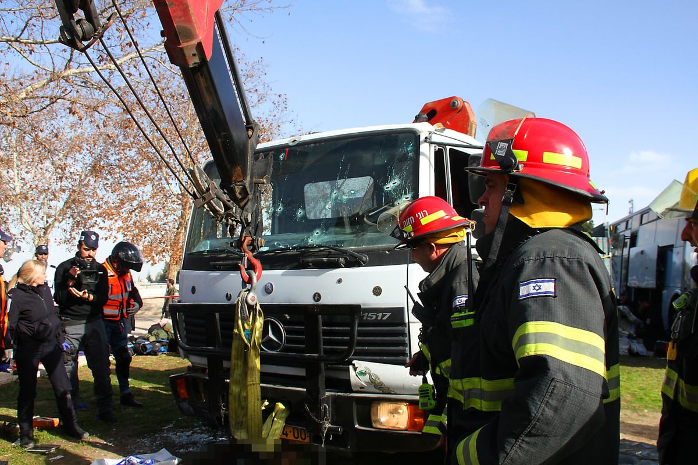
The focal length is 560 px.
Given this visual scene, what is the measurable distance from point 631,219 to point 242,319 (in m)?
16.1

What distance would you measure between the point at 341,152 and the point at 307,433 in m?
2.03

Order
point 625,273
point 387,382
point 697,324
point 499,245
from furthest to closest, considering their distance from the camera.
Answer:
point 625,273, point 387,382, point 697,324, point 499,245

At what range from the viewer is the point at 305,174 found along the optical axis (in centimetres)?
436

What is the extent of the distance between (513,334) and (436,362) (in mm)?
1559

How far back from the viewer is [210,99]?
3.30 m

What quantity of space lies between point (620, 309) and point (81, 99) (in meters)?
11.8

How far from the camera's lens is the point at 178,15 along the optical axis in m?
2.94

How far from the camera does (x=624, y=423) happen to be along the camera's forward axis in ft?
19.7

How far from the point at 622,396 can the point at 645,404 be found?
0.34 metres

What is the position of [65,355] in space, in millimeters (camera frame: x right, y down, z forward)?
(-2907, 1258, 5699)

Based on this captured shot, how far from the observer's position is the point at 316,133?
4523 mm

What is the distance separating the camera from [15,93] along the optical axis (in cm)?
1036

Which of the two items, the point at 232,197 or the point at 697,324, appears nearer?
the point at 697,324

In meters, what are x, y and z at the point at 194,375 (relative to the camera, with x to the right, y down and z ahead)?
(-1.19, 1.10, 4.28)

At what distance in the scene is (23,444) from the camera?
480 cm

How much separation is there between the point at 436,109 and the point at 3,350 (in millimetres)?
4613

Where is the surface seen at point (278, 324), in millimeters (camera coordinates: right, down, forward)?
(-484, 630, 3809)

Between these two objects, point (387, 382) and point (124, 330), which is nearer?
point (387, 382)

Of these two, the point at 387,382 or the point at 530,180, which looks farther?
the point at 387,382

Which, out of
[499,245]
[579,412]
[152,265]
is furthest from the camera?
[152,265]

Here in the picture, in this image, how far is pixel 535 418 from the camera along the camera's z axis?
128cm

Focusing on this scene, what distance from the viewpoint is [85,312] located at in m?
5.99
